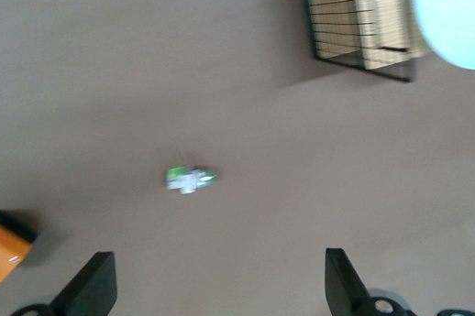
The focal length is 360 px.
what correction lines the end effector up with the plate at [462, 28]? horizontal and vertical right: 254mm, up: 148mm
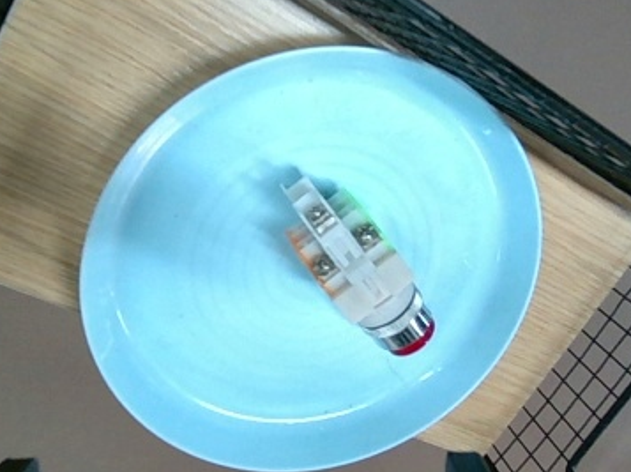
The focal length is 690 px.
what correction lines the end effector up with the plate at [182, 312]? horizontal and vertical left: 33mm, up: 11mm
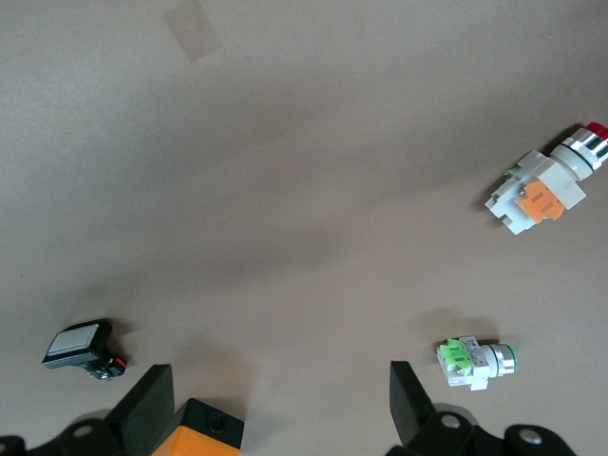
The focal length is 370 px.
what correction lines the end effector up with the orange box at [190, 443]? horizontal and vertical left: 102mm, down: 157mm
